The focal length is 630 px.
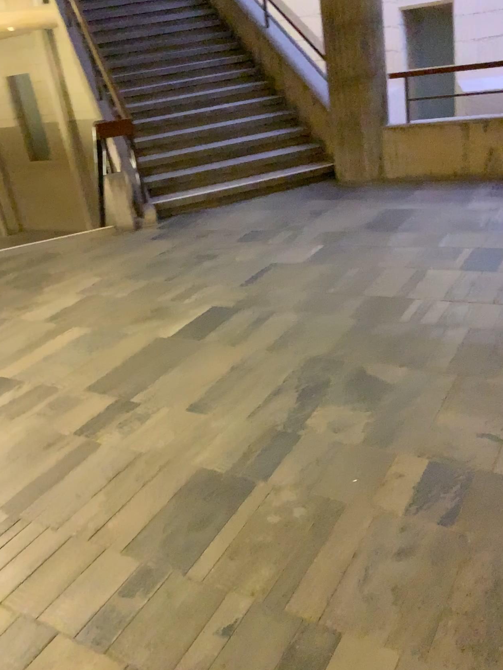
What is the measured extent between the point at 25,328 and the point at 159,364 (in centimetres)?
121

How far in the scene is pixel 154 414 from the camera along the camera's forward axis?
276cm

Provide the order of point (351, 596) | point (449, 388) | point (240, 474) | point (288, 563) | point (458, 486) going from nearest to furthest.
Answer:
1. point (351, 596)
2. point (288, 563)
3. point (458, 486)
4. point (240, 474)
5. point (449, 388)

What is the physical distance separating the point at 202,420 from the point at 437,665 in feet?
4.57

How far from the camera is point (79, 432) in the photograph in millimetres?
2712

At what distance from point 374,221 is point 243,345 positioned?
2.13 m

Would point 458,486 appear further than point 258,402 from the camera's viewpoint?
No

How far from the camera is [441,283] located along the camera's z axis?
3601mm

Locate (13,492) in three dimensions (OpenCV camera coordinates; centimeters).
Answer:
(-89, 59, 239)

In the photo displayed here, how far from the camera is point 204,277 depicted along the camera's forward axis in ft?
14.0

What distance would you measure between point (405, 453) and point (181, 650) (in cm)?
102

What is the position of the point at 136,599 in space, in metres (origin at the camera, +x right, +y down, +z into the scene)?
(-0.33, 0.76, 1.82)

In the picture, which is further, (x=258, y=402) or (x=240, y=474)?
(x=258, y=402)

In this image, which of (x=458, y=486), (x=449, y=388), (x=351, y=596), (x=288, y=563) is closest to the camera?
(x=351, y=596)

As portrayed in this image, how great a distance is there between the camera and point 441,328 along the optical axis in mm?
3096

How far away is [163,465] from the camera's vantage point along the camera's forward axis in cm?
240

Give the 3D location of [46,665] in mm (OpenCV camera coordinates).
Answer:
(-535, 864, 1670)

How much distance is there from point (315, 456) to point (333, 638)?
2.54 feet

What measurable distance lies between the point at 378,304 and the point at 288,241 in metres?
1.41

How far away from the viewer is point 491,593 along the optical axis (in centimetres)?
165

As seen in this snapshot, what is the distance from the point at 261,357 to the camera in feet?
10.1

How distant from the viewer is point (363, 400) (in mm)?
2612
